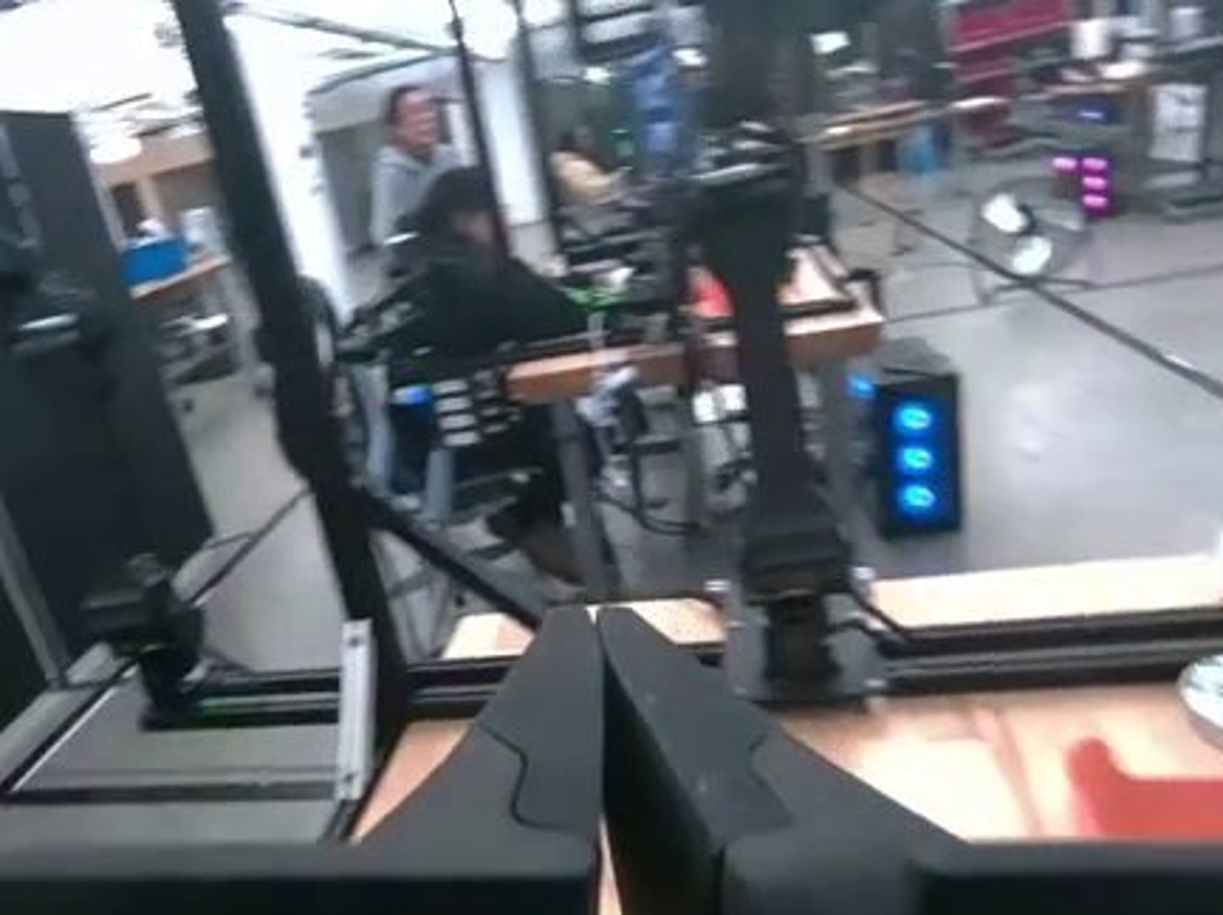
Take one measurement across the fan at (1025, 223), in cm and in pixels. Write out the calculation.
Real size ≈ 59.9 cm
Edge pixels: (1018, 178), (1036, 284)
Size in the image = √((1036 − 1018)² + (284 − 178)²) = 108 px
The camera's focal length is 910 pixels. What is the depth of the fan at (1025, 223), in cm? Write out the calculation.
Depth = focal length × real size ÷ size in the image = 910 × 59.9 ÷ 108 = 504.7 cm
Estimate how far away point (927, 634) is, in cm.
77.4
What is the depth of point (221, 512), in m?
4.355
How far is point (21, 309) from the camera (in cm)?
74.5
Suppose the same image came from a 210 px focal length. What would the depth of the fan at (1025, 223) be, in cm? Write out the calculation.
Depth = focal length × real size ÷ size in the image = 210 × 59.9 ÷ 108 = 116.5 cm
